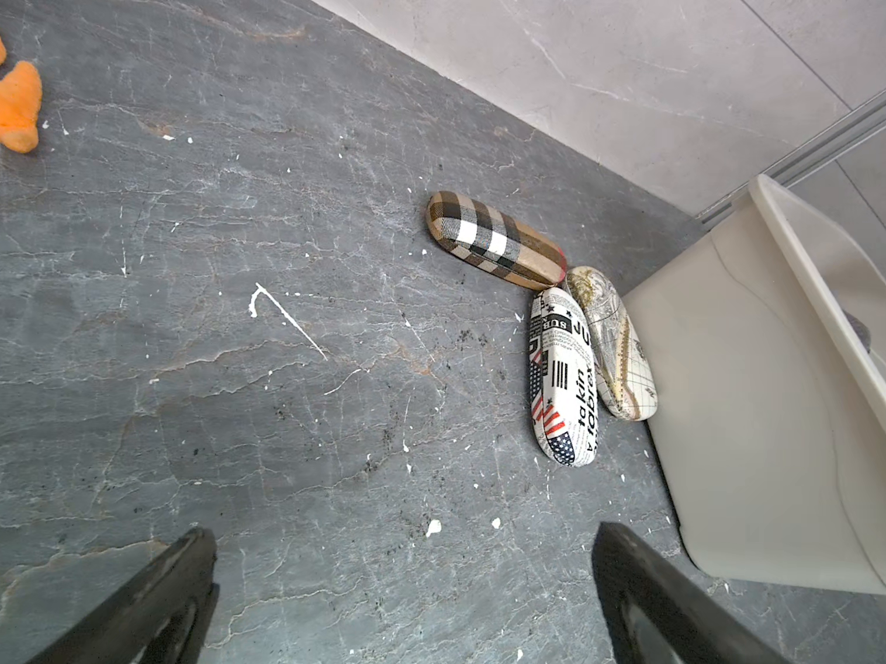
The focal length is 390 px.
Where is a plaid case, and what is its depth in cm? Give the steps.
Location: (473, 229)
Edge pixels: (481, 268), (508, 216)
Size in the image = √((508 - 481)² + (268 - 216)²) = 59 px
Physical size ≈ 5.5 cm
Distance from the camera = focal length × physical size / size in the image = 390 × 5.5 / 59 = 36.4 cm
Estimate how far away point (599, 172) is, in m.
0.620
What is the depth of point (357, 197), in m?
0.351
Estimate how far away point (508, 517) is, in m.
0.287
